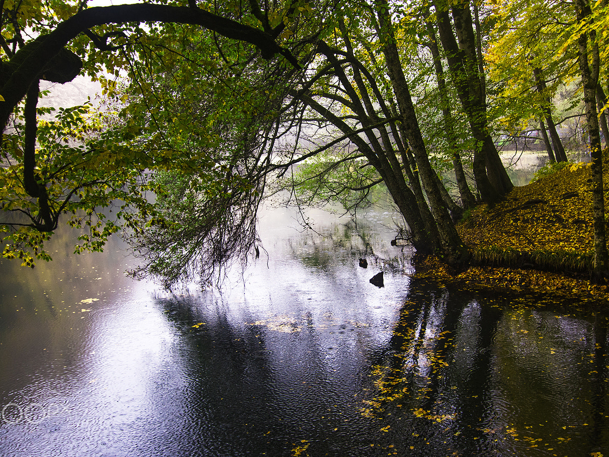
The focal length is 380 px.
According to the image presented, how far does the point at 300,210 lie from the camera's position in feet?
34.0

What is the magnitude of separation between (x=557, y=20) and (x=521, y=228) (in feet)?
19.7

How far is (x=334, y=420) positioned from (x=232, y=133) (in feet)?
18.6

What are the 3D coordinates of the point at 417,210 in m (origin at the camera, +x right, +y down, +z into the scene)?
(4.16, -0.65, 13.88)

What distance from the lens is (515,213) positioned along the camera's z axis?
1266 cm

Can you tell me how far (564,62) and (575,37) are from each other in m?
5.47

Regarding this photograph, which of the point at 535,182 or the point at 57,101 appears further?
the point at 57,101

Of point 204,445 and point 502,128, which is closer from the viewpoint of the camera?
point 204,445

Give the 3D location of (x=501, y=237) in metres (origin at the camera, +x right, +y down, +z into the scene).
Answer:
(6.29, 0.28, 11.90)

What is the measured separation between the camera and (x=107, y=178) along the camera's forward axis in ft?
19.9

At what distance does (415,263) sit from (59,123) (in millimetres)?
11590

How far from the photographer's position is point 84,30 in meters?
3.18

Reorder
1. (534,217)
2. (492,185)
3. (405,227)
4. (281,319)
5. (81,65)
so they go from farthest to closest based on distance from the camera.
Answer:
(405,227), (492,185), (534,217), (281,319), (81,65)

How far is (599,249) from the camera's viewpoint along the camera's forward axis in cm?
815

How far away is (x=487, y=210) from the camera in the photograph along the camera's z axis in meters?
14.0

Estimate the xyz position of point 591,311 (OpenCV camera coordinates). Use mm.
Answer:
(5953, 1729, 7657)

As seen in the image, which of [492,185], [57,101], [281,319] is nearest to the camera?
[281,319]

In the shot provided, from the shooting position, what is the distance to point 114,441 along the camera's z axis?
221 inches

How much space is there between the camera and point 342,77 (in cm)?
1161

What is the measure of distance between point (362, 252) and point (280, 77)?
10955 millimetres

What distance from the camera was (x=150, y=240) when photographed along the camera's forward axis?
8.41 meters

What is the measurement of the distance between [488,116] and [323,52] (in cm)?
542

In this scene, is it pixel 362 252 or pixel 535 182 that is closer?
pixel 535 182
